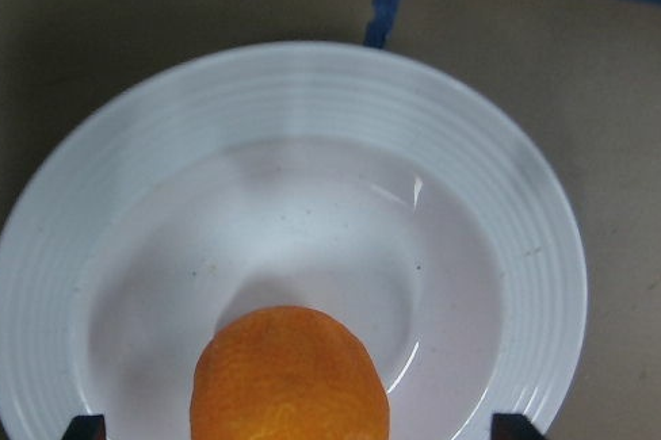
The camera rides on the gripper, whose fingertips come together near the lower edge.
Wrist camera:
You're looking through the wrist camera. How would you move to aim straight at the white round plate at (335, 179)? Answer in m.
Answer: right: 0.021 m and up: 0.059 m
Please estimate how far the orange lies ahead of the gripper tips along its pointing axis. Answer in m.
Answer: about 0.037 m
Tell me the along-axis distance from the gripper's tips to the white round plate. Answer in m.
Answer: about 0.080 m
